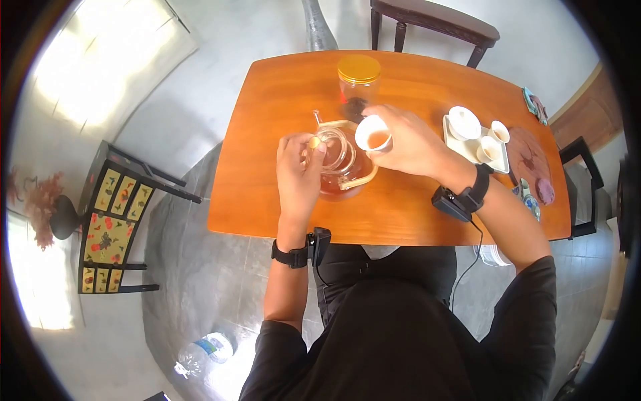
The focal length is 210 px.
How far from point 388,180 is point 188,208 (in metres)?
1.532

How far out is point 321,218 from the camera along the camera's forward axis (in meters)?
0.426

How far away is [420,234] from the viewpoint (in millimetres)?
389

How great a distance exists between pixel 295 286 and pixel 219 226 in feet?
0.877

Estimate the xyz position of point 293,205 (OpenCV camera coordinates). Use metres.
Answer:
(-0.041, 0.000, 0.288)

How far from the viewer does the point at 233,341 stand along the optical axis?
1071mm

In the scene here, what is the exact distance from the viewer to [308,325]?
42.41 inches

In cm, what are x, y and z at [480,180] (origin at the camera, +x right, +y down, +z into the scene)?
(19.8, -3.1, 20.0)

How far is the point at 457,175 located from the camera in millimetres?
216

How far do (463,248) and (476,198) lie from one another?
1043mm

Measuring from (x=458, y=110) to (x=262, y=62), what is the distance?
62.5cm

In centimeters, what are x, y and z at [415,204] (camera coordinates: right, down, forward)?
(19.3, -0.2, 39.8)

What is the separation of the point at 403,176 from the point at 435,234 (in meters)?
0.141

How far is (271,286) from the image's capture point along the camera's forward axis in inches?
12.83

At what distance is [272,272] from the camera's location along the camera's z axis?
323mm

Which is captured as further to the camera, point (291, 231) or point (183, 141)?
point (183, 141)

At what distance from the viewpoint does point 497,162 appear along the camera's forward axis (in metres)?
0.379

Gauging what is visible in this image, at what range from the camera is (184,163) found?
4.368ft

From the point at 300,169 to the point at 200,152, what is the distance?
143.3cm
